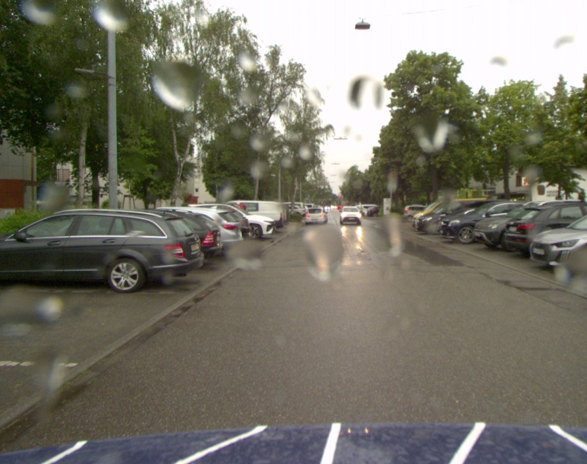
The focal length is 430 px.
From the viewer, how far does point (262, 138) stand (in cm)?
3631

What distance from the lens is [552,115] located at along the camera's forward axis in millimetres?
25691

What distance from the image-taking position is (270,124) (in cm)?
3957

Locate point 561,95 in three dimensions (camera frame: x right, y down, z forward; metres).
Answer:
(17.38, -8.85, 25.43)

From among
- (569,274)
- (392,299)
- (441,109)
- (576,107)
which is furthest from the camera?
(441,109)

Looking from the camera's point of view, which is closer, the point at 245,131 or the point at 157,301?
the point at 157,301

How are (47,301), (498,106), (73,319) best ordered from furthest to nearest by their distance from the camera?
1. (498,106)
2. (47,301)
3. (73,319)

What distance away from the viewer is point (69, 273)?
783cm

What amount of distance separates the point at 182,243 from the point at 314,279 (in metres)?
3.02

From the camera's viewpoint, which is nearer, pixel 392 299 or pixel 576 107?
pixel 392 299

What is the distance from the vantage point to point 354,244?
1743 centimetres

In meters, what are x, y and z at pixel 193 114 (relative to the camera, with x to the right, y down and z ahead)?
(-6.51, -7.86, 28.81)

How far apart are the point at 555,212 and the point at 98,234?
11487 mm

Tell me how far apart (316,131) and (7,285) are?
40.1 meters

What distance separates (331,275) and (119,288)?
15.0 feet

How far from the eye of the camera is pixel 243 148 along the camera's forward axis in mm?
34217

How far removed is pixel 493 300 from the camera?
7.44m

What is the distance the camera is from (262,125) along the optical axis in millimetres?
35974

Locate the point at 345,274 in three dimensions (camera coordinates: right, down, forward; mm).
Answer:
(1319, 1037, 10305)

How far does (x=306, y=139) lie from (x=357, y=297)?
3162cm

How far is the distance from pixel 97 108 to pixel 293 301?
16871mm

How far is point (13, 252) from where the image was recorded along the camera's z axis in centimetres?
787

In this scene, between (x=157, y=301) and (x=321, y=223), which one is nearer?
(x=157, y=301)
